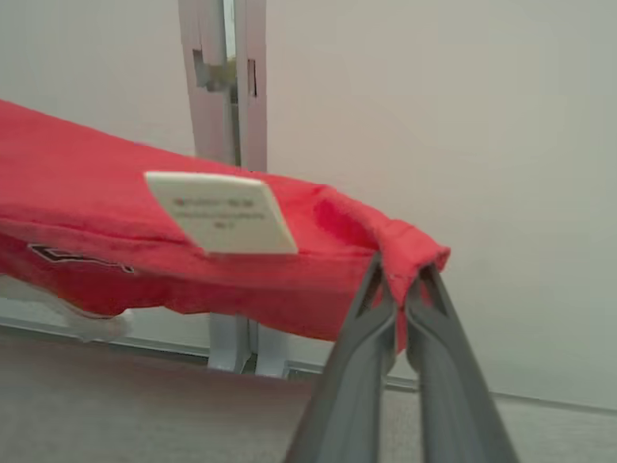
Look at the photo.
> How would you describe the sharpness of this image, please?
Somewhat soft and blurry
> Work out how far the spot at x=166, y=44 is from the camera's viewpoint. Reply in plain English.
Estimated at 40.9 cm.
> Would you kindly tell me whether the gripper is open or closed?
The gripper is mostly closed, with its fingers pinching the fabric.
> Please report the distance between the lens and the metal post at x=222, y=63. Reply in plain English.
About 40.6 cm.
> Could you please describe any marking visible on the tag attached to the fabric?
The tag has a few short lines of blurry, unreadable print on it.
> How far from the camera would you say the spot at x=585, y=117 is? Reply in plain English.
33.9 cm from the camera.
